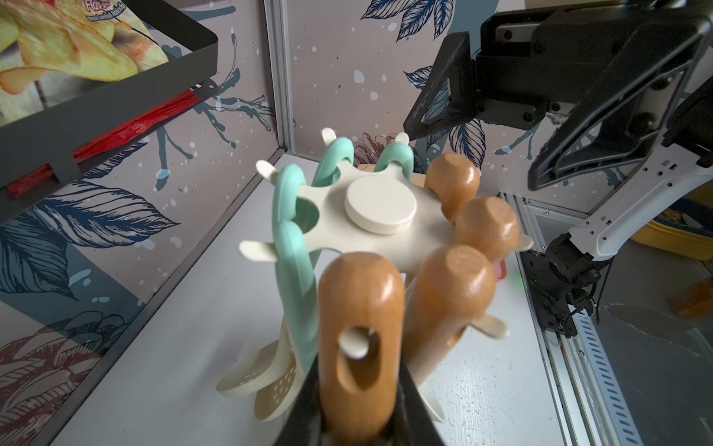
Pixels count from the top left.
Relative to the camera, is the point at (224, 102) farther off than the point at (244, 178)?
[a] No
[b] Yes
a
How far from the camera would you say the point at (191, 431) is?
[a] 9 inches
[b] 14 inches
b
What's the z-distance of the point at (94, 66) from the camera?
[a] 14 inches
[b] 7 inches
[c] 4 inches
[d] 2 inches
b
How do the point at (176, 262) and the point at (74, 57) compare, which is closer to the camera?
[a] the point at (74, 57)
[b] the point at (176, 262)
a
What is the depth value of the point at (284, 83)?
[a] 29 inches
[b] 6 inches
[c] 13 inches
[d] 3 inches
a
